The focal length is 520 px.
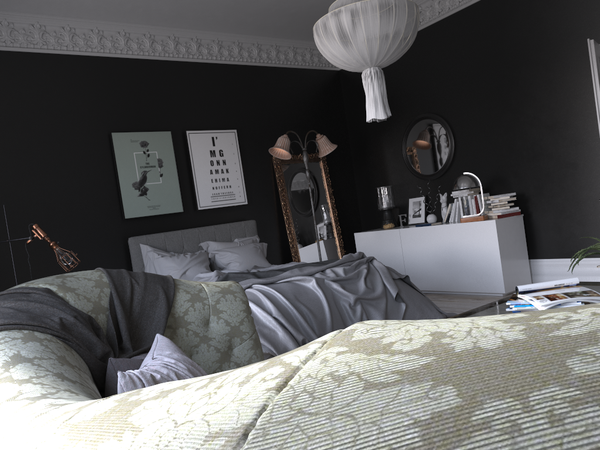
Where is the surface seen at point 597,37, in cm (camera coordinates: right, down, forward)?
(305, -202, 532)

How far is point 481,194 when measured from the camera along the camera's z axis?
6.10 meters

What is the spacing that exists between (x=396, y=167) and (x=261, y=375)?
301 inches

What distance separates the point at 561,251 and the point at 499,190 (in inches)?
40.9

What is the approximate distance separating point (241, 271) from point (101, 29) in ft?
11.2

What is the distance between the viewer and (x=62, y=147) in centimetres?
600

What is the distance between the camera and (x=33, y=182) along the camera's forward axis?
5.80 meters

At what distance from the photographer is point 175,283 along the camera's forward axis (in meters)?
2.55

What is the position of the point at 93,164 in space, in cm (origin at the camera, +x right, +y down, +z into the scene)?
(-246, -85, 618)

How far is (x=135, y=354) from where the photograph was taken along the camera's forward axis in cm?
199

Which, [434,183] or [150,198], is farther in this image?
[434,183]

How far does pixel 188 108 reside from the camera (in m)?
6.94

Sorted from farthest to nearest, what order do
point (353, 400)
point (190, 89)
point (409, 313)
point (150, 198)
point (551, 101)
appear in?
1. point (190, 89)
2. point (150, 198)
3. point (551, 101)
4. point (409, 313)
5. point (353, 400)

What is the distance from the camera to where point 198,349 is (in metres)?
2.44

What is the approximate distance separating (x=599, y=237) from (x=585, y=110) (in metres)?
1.36

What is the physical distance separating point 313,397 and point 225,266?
6208 mm

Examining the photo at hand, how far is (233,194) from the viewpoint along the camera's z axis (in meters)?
7.19

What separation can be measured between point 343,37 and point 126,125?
3.77 m

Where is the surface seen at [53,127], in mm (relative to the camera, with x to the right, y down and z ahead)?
(-2829, -1236, 5950)

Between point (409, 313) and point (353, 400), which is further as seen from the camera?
point (409, 313)

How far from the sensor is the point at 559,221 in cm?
591

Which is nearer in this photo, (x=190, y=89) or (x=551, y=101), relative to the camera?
(x=551, y=101)

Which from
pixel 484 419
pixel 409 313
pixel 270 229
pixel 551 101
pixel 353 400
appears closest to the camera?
pixel 484 419
